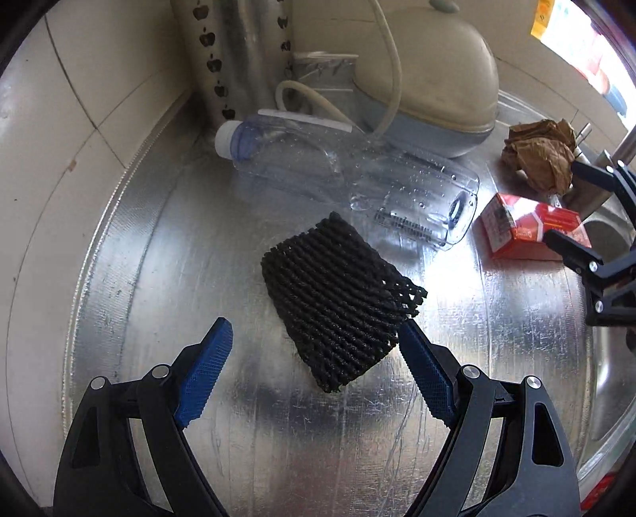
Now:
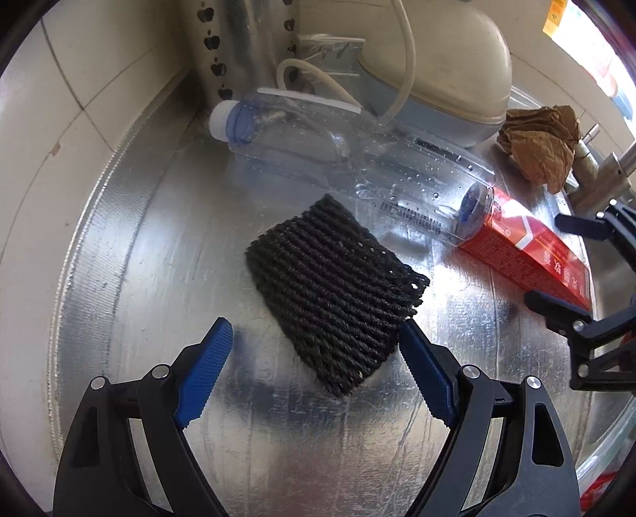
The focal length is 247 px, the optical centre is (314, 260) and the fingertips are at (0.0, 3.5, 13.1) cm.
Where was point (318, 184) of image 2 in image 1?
[316, 198]
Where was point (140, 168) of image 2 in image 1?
[151, 183]
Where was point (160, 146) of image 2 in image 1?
[169, 162]
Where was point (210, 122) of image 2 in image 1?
[215, 141]
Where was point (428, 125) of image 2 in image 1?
[416, 138]
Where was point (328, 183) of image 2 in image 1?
[325, 197]
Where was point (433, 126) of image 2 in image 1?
[422, 139]
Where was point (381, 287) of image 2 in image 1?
[377, 296]
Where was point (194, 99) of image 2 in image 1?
[198, 117]
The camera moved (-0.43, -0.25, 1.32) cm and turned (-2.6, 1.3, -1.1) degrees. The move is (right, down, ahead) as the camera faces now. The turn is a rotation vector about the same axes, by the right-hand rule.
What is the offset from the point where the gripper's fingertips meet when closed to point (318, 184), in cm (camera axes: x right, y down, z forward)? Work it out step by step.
In image 1: (316, 198)
Lens distortion: small
Corrected for the turn = (316, 198) rotated by (2.6, -1.3, 1.1) degrees = (312, 186)
Shift in x = 312 - 318 = -6 px, too small to triangulate
Depth ≈ 14.4 cm
Right of the camera ≈ 0.3 cm
Down from the camera ≈ -4.6 cm
Offset = (right, down, depth) - fingertips = (0.3, -4.6, 14.4) - (0.0, 3.5, 13.1) = (0.3, -8.1, 1.3) cm
Between the fingers? no
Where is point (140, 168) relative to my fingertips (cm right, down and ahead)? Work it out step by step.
In image 1: (151, 183)
Lens distortion: too large to triangulate
Depth ≈ 14.4 cm
Right of the camera ≈ -13.3 cm
Down from the camera ≈ -7.1 cm
Offset = (right, down, depth) - fingertips = (-13.3, -7.1, 14.4) - (0.0, 3.5, 13.1) = (-13.3, -10.6, 1.3) cm
Between the fingers? no
